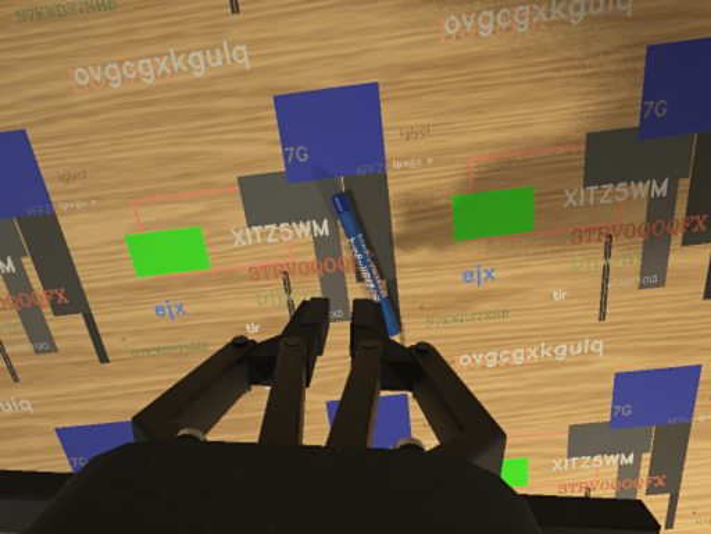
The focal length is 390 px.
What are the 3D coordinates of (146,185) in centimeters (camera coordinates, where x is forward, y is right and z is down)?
(20.0, -10.6, -4.1)

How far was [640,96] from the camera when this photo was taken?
0.185 metres

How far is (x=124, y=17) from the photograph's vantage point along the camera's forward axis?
176 mm

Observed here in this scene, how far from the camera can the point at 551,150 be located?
0.193m

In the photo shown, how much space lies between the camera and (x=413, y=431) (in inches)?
9.72

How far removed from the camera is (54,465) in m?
0.257

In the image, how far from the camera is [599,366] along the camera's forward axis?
231 mm

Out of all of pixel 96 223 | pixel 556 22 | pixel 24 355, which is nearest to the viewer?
pixel 556 22

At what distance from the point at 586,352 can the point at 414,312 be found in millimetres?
104

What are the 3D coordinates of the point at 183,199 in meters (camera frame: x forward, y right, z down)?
(0.202, -0.088, -0.035)

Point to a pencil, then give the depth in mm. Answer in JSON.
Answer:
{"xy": [364, 260], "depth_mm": 204}

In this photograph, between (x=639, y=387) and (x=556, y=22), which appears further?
(x=639, y=387)

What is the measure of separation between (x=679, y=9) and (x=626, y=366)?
0.598 feet

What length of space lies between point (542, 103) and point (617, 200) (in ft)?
0.211

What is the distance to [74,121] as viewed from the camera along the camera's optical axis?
190 millimetres

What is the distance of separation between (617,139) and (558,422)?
0.545 feet

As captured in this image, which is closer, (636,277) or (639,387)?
(636,277)

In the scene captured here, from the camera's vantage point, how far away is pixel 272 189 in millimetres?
200
